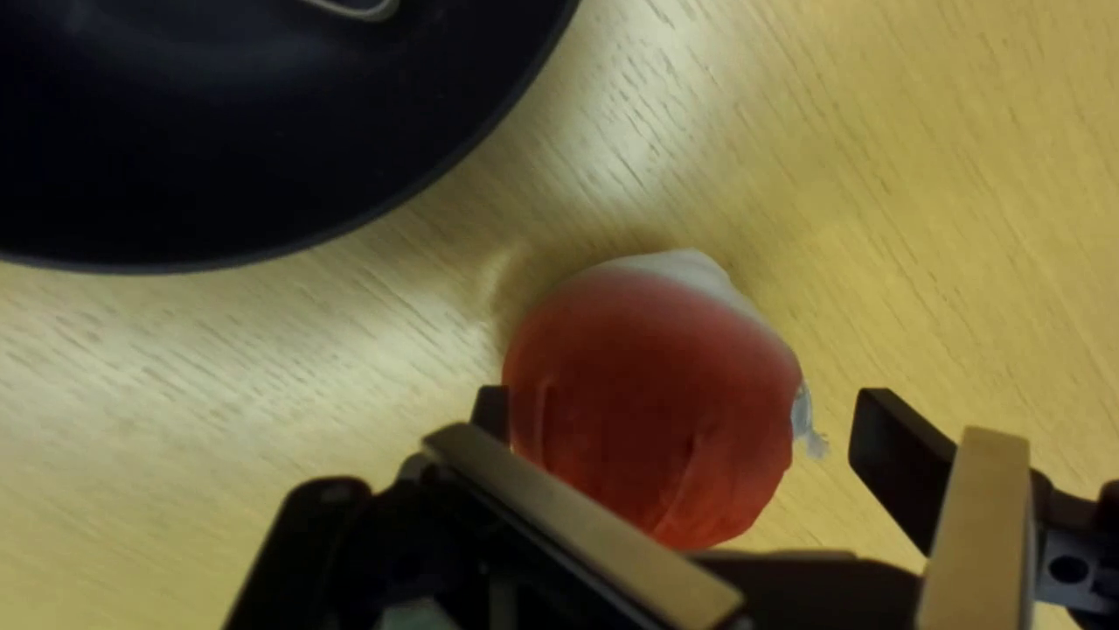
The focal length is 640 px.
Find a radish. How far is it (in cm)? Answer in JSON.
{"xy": [646, 367], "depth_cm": 14.5}
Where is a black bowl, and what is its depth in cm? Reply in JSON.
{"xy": [218, 157], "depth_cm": 14.6}
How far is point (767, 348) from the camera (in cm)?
15.4
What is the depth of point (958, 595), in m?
0.076
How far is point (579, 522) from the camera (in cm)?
9.1
